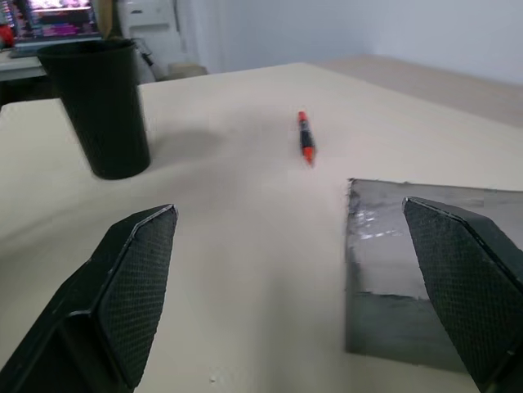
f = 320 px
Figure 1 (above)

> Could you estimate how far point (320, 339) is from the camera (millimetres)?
164
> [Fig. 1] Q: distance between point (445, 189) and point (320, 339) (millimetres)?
123
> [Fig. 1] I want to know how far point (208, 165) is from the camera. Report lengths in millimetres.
330
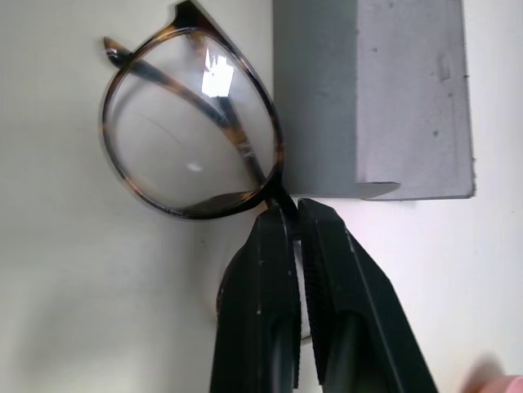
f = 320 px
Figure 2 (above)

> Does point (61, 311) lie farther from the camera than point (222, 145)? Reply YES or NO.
NO
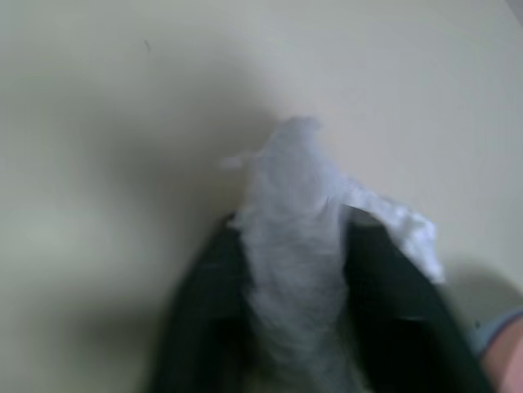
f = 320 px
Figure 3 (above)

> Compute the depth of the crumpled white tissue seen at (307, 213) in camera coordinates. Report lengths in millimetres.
68
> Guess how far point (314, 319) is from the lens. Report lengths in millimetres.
65
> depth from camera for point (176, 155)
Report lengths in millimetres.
96
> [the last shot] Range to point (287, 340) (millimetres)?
65
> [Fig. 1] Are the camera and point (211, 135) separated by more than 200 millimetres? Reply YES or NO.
YES
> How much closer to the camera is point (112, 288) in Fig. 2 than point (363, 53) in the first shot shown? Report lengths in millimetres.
698
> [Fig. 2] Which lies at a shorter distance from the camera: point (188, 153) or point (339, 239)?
point (339, 239)
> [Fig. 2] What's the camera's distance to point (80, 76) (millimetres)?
86
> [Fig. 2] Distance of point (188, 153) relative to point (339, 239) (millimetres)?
57
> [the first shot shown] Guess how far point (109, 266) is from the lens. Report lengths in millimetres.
63
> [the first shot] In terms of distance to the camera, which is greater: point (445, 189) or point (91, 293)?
point (445, 189)
